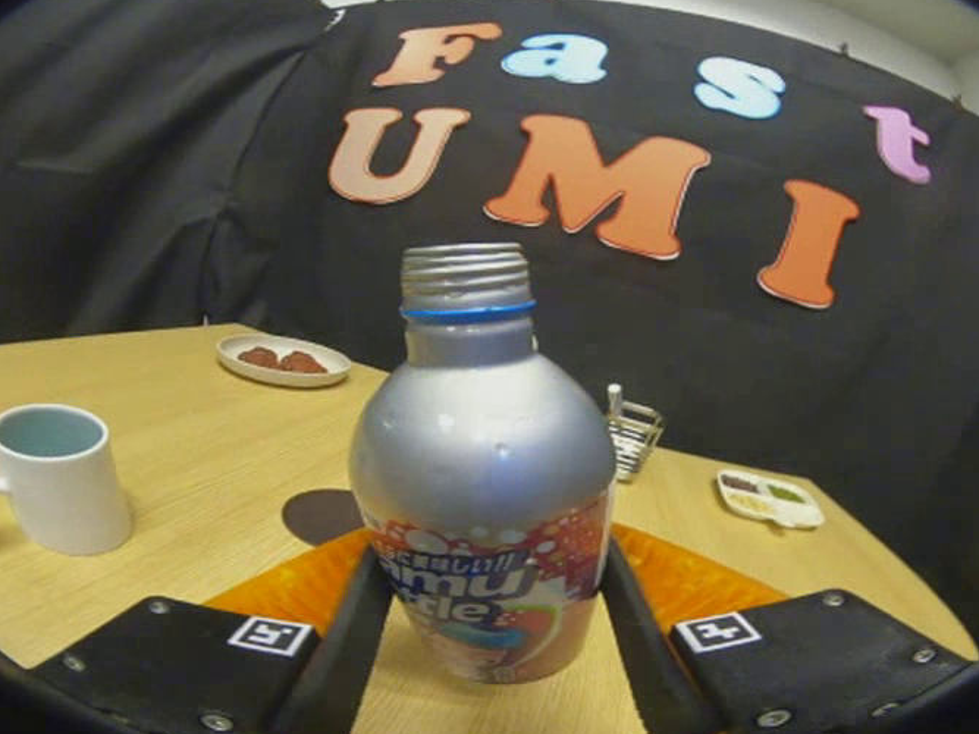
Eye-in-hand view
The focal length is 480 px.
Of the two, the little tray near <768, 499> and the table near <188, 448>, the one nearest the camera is the table.
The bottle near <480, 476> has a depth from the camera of 0.092m.
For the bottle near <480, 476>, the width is 0.060m.
